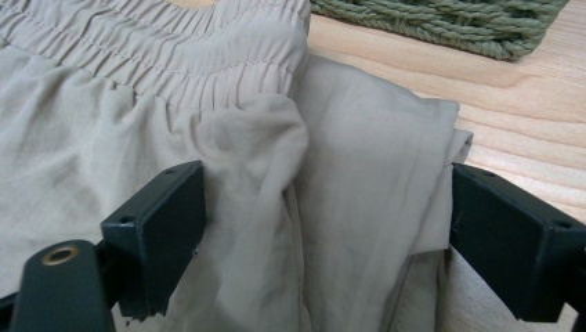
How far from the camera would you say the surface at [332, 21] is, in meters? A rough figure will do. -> 0.16 meters
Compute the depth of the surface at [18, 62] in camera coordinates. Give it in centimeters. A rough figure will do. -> 13 centimeters
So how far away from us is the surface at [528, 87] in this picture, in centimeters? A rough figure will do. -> 13 centimeters
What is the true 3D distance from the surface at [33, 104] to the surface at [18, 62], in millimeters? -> 38 millimeters
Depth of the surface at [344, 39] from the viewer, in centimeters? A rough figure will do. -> 15 centimeters
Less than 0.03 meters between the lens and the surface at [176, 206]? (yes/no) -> no
